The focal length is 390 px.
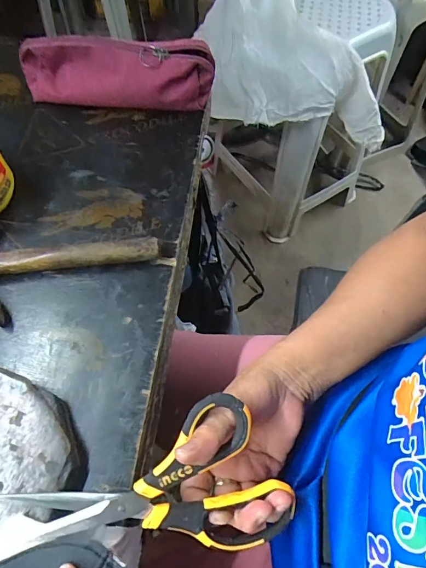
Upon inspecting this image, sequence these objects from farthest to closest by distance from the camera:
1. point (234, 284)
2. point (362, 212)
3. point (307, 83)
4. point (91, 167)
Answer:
1. point (362, 212)
2. point (234, 284)
3. point (307, 83)
4. point (91, 167)

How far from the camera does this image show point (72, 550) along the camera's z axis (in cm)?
26.1

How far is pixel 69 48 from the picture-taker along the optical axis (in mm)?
449

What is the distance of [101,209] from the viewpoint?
42.1 centimetres

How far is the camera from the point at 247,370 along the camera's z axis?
31.5 cm

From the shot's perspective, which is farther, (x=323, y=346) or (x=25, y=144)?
(x=25, y=144)

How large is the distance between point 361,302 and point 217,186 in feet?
3.813

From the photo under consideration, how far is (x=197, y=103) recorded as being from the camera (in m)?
0.493

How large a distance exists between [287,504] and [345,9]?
99.3cm

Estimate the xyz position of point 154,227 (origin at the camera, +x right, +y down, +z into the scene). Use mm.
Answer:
(-62, -59, 411)

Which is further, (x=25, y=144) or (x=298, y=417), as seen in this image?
(x=25, y=144)

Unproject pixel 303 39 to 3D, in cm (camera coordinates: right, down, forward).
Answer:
(19.9, -53.7, 85.3)

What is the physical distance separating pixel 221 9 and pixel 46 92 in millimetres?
653

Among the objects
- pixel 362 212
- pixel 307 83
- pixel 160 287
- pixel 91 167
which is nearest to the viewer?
pixel 160 287

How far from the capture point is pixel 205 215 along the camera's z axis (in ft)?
2.222

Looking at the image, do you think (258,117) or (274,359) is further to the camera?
(258,117)

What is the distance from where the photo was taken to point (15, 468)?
286 millimetres

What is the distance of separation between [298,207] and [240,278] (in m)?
0.330

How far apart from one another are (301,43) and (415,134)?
28.97 inches

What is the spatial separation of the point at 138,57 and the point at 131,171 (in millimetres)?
131

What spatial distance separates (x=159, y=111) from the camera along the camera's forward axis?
483 mm

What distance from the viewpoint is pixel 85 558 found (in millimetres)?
259

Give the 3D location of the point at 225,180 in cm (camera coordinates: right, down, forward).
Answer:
(4.5, -37.7, 142.1)
